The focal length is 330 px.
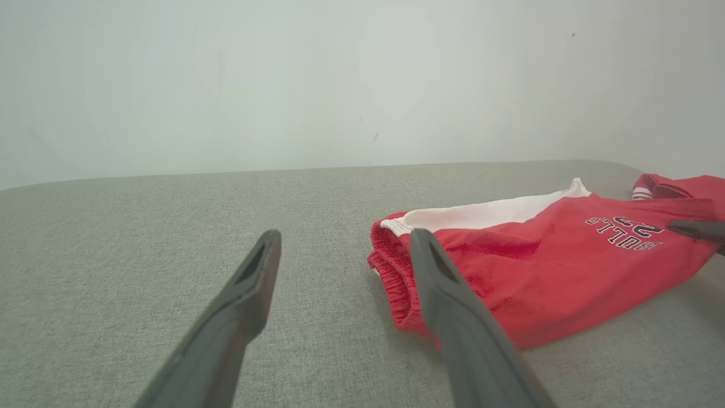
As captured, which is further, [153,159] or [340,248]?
[153,159]

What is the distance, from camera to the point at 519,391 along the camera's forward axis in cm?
6.1

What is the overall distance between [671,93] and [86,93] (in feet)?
3.941

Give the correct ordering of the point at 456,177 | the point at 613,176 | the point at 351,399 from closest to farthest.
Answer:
1. the point at 351,399
2. the point at 456,177
3. the point at 613,176

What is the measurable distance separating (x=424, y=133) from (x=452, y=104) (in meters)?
0.075

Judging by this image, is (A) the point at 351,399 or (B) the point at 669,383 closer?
(A) the point at 351,399

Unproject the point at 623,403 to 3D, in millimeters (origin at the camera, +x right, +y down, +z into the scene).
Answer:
(170, 129, 200)

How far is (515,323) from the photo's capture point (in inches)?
8.45

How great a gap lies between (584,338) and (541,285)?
5.2 centimetres

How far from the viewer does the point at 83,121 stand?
0.519m

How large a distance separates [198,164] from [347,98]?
0.305 meters

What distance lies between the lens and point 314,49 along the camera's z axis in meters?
0.558

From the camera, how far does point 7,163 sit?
0.514 meters

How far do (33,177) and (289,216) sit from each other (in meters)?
0.565

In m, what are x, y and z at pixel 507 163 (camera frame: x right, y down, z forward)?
(0.231, -0.065, 0.531)

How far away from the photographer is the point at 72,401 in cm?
16.1

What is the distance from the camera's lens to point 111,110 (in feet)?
1.716

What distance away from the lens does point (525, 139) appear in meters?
0.735

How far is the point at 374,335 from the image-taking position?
22.0 centimetres

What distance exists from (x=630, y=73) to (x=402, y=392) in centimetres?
85.9

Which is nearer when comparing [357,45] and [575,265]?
[575,265]

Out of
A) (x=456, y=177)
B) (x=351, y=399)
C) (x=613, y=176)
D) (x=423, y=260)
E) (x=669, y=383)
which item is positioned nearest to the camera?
(x=423, y=260)

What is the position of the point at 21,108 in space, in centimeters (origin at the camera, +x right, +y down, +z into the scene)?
(-56.6, -16.3, 48.7)
